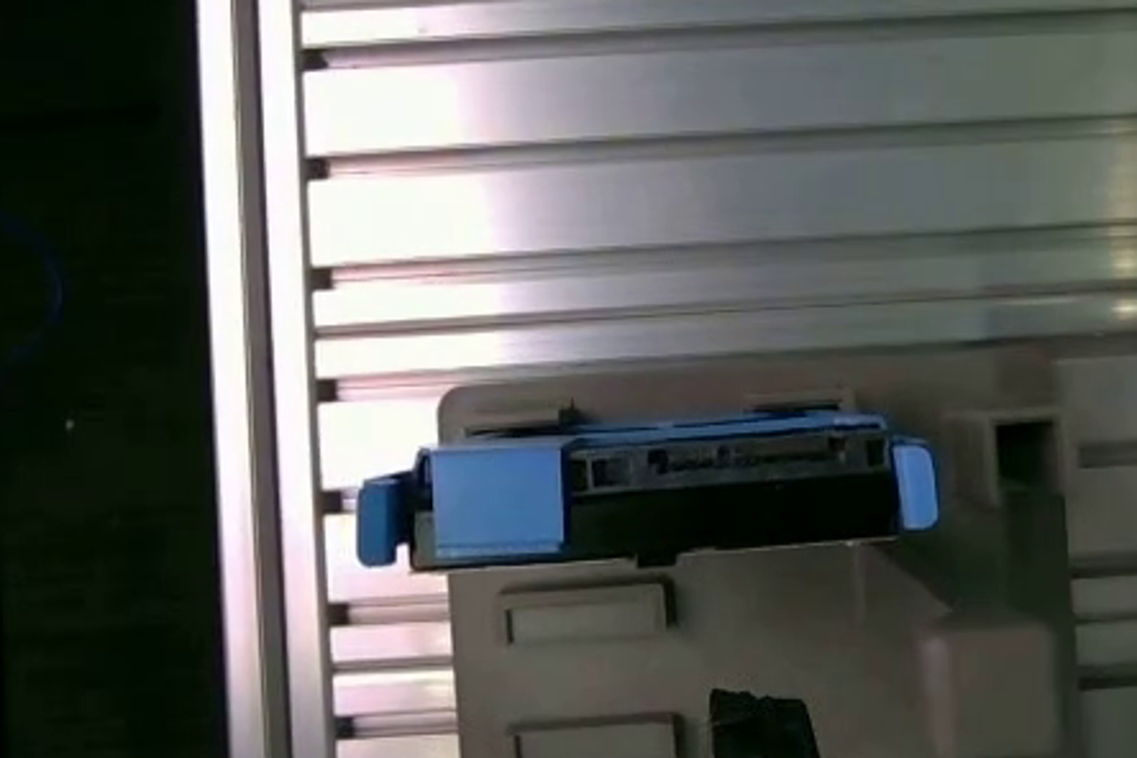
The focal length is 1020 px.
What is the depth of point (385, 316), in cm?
36.1
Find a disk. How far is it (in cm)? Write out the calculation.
Position in the image: (651, 492)
Edge pixels: (356, 515), (936, 470)
Size in the image = √((936 - 356)² + (515 - 470)²) = 582 px
Physical size ≈ 11.4 cm
Depth = focal length × physical size / size in the image = 1020 × 11.4 / 582 = 20.0 cm
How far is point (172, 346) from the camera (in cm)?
116.0
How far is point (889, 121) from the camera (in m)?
0.367
